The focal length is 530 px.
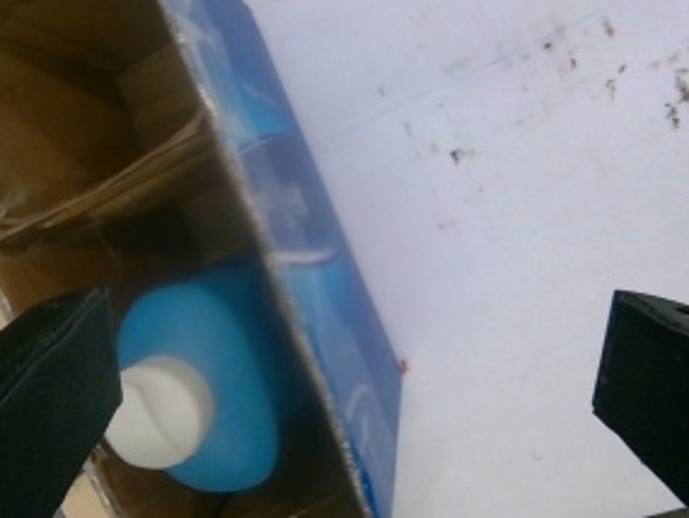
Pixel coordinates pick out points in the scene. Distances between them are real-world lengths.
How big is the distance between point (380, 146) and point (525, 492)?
9.51 inches

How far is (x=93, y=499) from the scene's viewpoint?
0.401 metres

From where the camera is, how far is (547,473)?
34.4 cm

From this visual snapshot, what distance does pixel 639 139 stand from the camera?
12.10 inches

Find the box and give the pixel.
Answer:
(322,260)

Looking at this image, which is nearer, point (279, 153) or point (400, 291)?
point (279, 153)

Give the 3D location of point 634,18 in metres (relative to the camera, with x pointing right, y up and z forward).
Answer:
(0.156, 0.130, 0.298)

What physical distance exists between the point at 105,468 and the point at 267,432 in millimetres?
69

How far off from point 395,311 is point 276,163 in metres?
0.153

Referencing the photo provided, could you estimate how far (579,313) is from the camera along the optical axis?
32.5 cm

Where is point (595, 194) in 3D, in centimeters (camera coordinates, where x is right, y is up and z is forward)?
(14.3, 3.7, 31.4)

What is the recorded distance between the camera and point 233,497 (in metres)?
0.260

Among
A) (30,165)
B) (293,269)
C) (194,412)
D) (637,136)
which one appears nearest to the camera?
(194,412)

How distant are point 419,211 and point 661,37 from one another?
0.157 meters

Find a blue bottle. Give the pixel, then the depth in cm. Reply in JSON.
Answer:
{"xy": [213, 354], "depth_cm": 16.8}

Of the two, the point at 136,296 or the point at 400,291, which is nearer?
the point at 136,296

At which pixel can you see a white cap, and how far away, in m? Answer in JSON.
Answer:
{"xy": [158, 410], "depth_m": 0.145}

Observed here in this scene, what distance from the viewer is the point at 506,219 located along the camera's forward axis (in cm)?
32.0

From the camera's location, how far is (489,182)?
31.8 centimetres

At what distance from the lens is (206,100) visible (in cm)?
15.9
